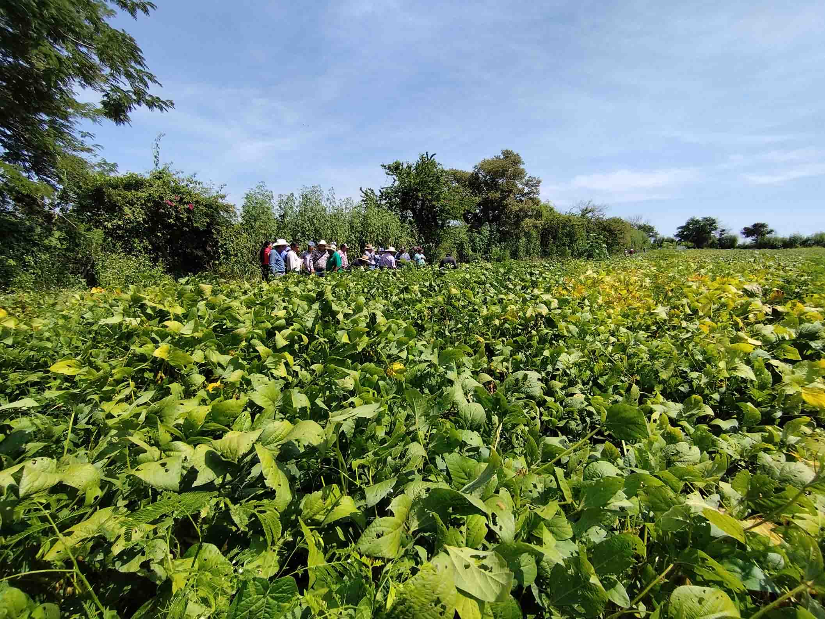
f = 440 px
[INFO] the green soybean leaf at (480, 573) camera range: 0.602 m
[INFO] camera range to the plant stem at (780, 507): 0.634 m
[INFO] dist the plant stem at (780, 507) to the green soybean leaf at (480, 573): 0.442 m
